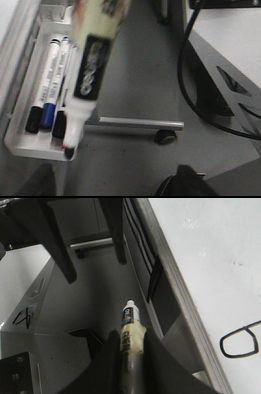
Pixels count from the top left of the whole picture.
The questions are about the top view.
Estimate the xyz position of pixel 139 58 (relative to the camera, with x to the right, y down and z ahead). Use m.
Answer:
(0.036, -0.167, 1.439)

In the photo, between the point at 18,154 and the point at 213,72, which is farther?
the point at 213,72

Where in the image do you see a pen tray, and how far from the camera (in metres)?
[32, 148], 0.404 metres

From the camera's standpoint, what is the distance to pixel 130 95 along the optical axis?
134.1 cm

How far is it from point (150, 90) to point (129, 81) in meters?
0.09

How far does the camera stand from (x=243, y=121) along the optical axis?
1.708 ft

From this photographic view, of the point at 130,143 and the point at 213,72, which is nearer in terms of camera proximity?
the point at 213,72

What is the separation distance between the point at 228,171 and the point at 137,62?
83.0cm

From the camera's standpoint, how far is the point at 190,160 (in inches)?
47.30

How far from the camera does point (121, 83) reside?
4.497 feet

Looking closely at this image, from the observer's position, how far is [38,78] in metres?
0.47

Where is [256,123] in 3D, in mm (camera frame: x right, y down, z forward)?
(183, 37, 506)

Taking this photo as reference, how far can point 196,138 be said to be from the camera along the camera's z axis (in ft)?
4.08

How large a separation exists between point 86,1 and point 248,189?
530 mm

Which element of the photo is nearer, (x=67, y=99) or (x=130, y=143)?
(x=67, y=99)

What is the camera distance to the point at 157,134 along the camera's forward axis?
4.057 feet

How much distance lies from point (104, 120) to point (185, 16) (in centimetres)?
83.6

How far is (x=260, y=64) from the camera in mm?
450
